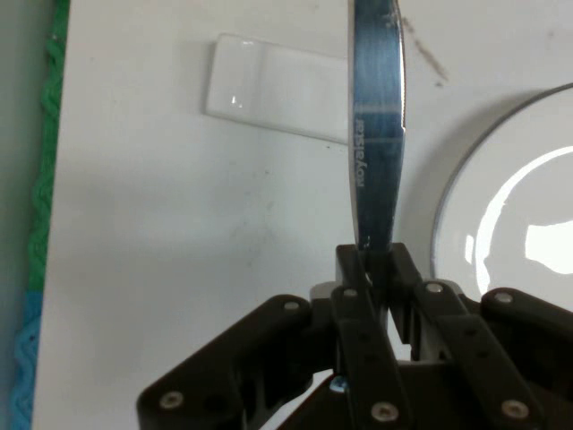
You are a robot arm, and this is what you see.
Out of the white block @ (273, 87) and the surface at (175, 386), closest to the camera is the surface at (175, 386).
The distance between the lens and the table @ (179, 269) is 31.8 cm.
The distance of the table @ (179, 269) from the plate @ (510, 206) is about 18.9 cm.
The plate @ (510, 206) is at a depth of 29.6 cm.
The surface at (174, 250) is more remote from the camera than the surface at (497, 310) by 17.5 cm.
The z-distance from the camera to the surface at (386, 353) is 11.2 cm.
